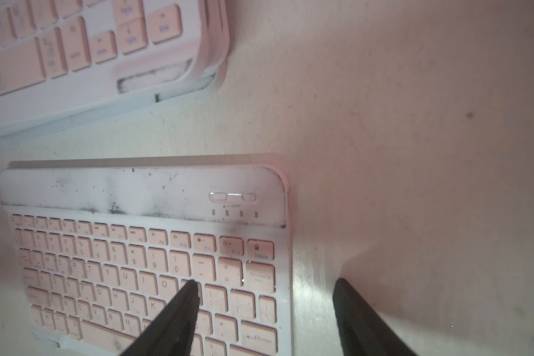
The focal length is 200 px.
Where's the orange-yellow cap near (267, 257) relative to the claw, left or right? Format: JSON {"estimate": null}
Locate a single pink keypad with one point. Format: JSON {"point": [144, 262]}
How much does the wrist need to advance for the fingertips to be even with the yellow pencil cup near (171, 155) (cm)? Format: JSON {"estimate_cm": null}
